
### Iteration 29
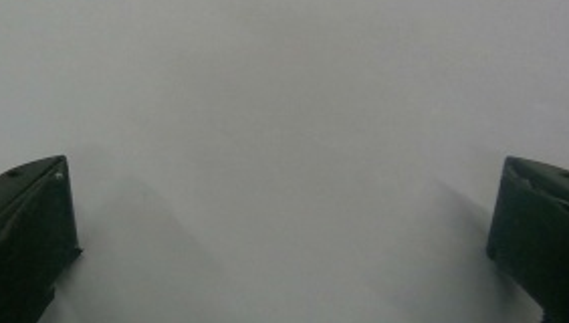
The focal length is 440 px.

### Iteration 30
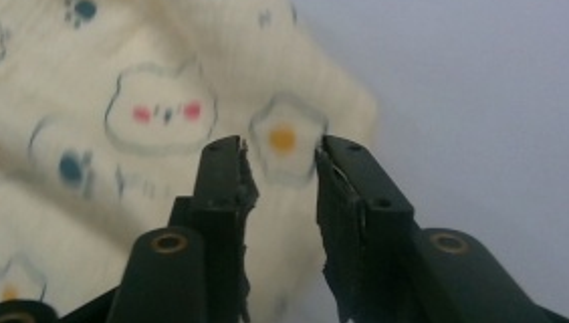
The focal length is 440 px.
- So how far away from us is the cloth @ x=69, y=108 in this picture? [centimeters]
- 18.1 centimeters
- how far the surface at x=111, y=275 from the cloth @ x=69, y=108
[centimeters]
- 7.6 centimeters
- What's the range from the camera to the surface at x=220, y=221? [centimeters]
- 7.6 centimeters
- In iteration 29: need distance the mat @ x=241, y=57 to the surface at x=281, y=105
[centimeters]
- 2.0 centimeters
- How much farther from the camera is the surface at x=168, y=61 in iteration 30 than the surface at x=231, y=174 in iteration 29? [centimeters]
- 7.7 centimeters
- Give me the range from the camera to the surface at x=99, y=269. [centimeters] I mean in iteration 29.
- 10.1 centimeters
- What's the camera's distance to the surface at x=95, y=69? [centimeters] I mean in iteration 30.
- 19.1 centimeters
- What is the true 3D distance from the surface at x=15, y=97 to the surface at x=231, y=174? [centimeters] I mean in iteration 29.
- 6.4 centimeters
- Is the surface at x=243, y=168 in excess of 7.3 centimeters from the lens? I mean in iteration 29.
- yes
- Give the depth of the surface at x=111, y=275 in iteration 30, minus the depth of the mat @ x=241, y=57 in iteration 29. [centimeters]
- 2.4 centimeters
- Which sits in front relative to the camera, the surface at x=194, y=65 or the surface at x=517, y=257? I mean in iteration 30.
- the surface at x=517, y=257
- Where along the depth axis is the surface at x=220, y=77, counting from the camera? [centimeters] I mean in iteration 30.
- 17.8 centimeters
